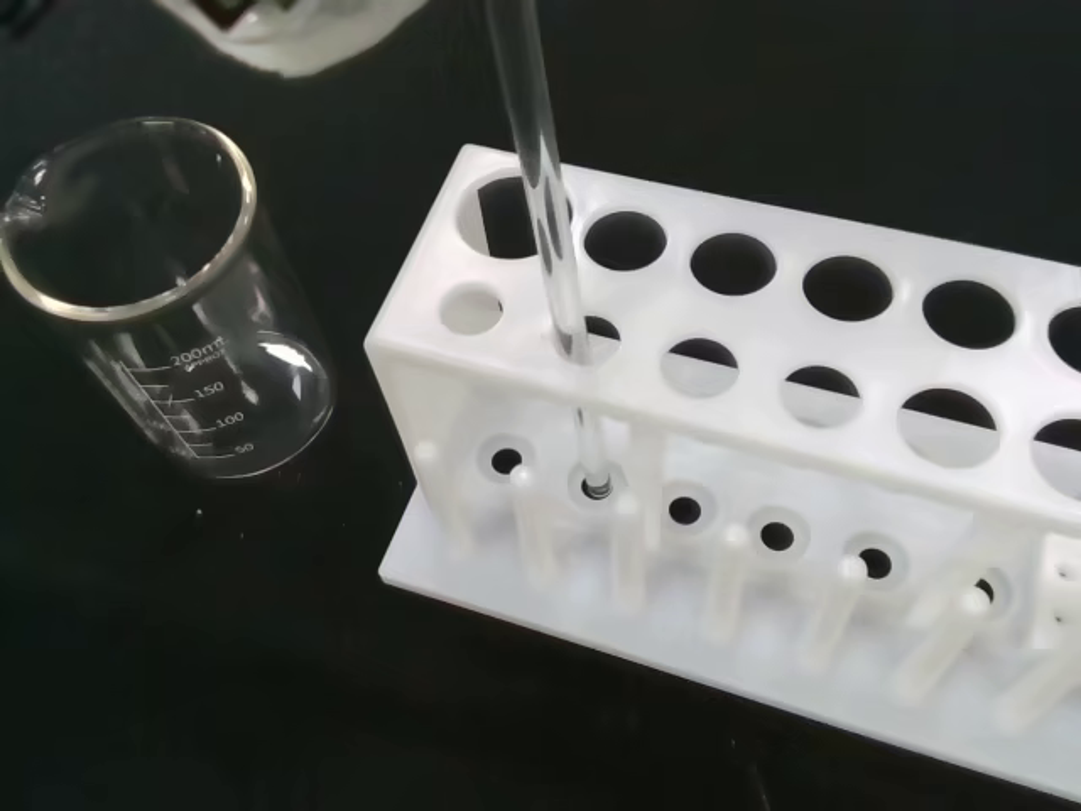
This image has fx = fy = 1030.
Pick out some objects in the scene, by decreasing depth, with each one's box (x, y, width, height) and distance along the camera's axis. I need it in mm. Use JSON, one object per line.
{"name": "glass beaker", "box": [0, 118, 334, 360], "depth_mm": 312}
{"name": "white test tube rack", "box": [367, 147, 714, 652], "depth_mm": 234}

